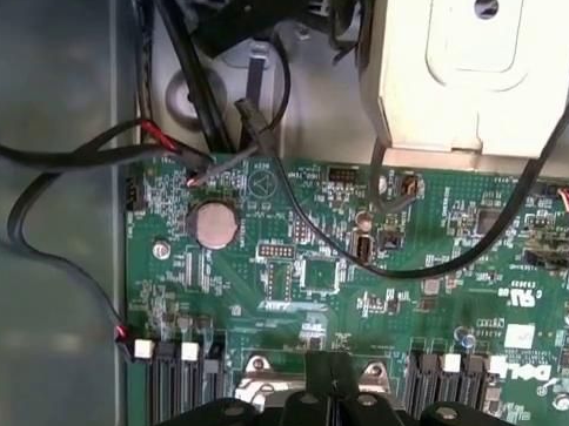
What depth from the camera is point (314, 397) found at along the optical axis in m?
0.110

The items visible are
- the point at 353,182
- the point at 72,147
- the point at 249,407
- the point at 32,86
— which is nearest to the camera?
the point at 249,407

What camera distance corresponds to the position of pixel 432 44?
0.116 m

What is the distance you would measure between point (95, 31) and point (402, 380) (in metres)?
0.201

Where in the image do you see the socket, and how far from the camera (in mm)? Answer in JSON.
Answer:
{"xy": [256, 365], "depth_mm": 219}

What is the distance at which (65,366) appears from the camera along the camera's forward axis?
164 millimetres

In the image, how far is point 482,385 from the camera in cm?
21.2

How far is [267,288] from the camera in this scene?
213 mm

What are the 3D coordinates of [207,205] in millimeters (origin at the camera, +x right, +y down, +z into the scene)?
(-33, -3, 203)

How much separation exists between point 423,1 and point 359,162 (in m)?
0.105

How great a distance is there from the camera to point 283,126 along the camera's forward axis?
21.6 centimetres

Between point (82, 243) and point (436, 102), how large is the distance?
5.25 inches

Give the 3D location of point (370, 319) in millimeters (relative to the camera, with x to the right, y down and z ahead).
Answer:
(41, 50, 214)

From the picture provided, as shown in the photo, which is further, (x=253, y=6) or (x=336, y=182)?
(x=336, y=182)

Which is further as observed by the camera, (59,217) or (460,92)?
(59,217)

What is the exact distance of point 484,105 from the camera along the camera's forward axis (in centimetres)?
11.8

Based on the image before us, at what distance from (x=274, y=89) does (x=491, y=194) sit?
0.108 metres

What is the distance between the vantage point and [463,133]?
4.70 inches
